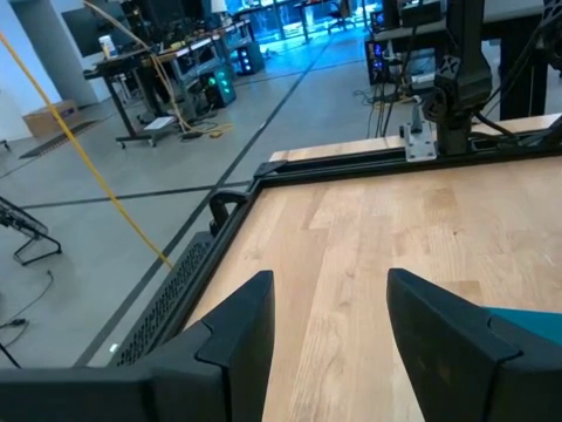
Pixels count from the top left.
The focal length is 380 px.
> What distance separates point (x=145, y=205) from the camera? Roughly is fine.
Looks like 2.9 m.
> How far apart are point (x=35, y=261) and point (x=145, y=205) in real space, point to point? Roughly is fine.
approx 0.8 m
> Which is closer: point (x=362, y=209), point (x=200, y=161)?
That's point (x=362, y=209).
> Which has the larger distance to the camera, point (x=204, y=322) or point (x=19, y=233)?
Probably point (x=19, y=233).
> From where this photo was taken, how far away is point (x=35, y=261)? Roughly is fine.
The depth is 2.6 m.
